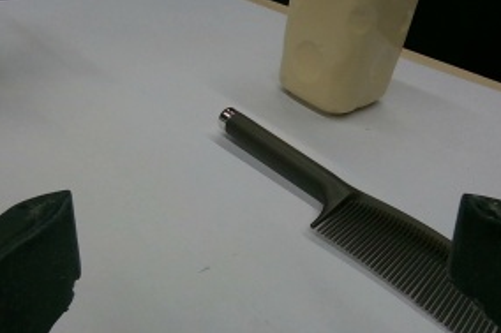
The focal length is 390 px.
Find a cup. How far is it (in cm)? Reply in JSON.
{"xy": [351, 6], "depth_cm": 27.1}
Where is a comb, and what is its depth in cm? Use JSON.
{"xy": [390, 242], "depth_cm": 21.3}
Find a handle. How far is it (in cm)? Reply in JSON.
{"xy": [279, 155], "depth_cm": 25.9}
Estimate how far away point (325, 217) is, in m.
0.226
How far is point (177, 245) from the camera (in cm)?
21.2
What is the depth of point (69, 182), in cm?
24.7
